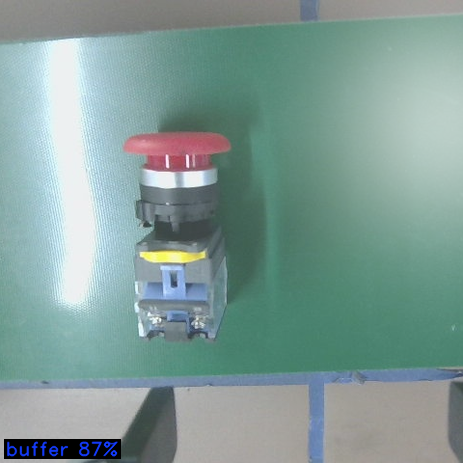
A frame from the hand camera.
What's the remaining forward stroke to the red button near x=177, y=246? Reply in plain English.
Around 0.006 m forward.
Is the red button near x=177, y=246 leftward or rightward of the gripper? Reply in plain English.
For the red button near x=177, y=246, it's left.
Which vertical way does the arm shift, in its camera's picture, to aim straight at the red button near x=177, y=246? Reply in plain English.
In the picture, up.
